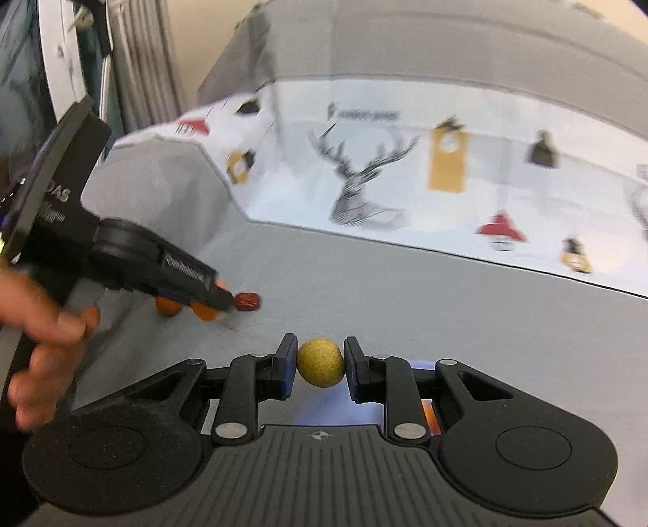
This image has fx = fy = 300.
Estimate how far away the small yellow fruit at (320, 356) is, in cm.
13.2
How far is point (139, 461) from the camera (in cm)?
4.2
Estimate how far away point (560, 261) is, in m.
0.359
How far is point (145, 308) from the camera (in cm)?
36.3
